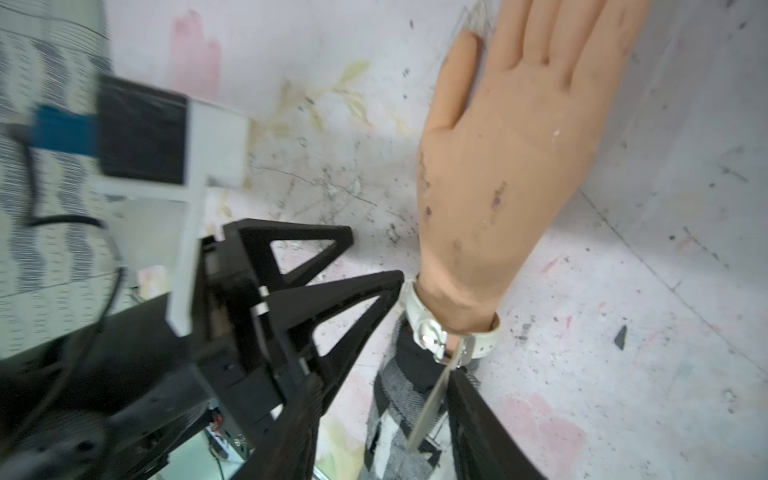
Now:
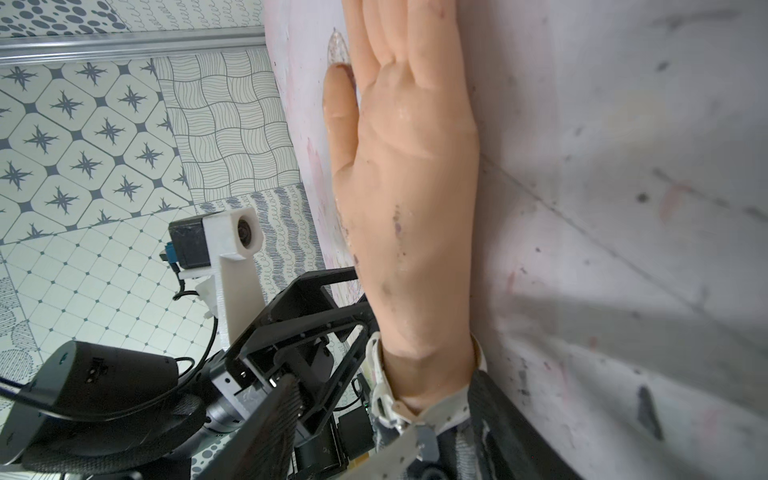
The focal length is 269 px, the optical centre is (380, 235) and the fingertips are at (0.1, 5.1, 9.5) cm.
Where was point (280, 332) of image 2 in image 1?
[317, 299]
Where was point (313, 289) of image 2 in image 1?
[262, 243]
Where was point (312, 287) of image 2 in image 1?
[262, 240]
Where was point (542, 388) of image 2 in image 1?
[542, 333]
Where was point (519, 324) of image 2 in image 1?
[543, 293]
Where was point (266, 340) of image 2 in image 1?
[304, 310]
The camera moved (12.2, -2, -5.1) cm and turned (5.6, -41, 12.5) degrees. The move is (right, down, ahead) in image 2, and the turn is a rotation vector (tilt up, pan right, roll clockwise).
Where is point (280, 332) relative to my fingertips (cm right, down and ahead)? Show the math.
In image 1: (317, 299)
Lens distortion: small
With the camera's turn undone = (317, 299) rotated by (-5.6, 41, -12.5) degrees = (544, 329)
Shift in x = 544 − 280 = 264 px
Pixels from centre = 544 − 380 = 164 px
Depth = (focal length × move right − pixels from centre × move ahead) ÷ shift = (269 × 12.2 − 164 × (-5.1)) ÷ 264 = (3281.8 − (-836.4)) ÷ 264 = 4118.2 ÷ 264 = 15.6 cm
Right of the camera ≈ -5.8 cm
Down from the camera ≈ 5.3 cm
From the fingertips = (right, down, depth) − fingertips = (-5.8, 5.3, 15.6) − (0.1, 5.1, 9.5) = (-5.9, 0.2, 6.1) cm
Is that point where the fingertips would close? no
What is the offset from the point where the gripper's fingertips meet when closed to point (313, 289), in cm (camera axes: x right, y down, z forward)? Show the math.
In image 1: (262, 243)
Lens distortion: small
With the camera's turn undone = (262, 243) rotated by (-5.6, 41, -12.5) degrees = (470, 273)
Shift in x = 470 − 313 = 157 px
Pixels from centre = 470 − 380 = 90 px
Depth = (focal length × move right − pixels from centre × move ahead) ÷ shift = (269 × 12.2 − 90 × (-5.1)) ÷ 157 = (3281.8 − (-459)) ÷ 157 = 3740.8 ÷ 157 = 23.8 cm
Right of the camera ≈ -5.9 cm
Down from the camera ≈ 4.4 cm
From the fingertips = (right, down, depth) − fingertips = (-5.9, 4.4, 23.8) − (0.1, 5.1, 9.5) = (-6.0, -0.7, 14.3) cm
Is that point where the fingertips would close? no
